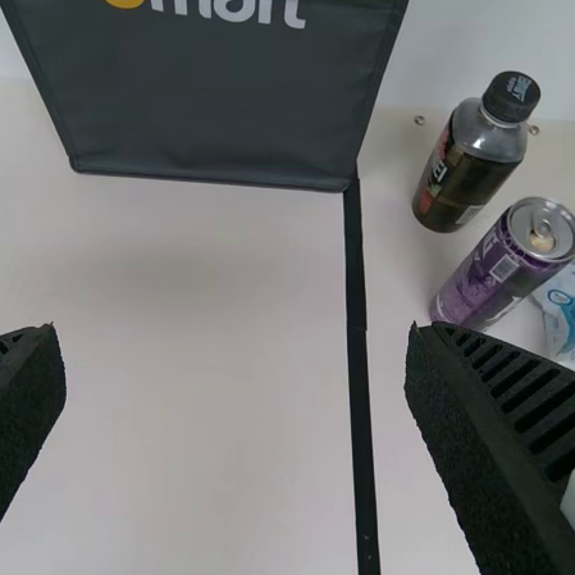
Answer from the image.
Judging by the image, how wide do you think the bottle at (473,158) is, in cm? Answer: Edge to edge, the bottle at (473,158) spans 7.0cm.
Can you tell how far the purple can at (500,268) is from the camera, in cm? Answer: The depth of the purple can at (500,268) is 37.0cm.
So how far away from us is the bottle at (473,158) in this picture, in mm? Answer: From the viewpoint of this photo, the bottle at (473,158) is 430mm away.
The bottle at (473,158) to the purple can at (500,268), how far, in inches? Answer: The distance of the bottle at (473,158) from the purple can at (500,268) is about 4.6in.
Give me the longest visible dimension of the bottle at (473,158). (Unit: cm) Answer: The maximum extent of the bottle at (473,158) is roughly 16.7cm.
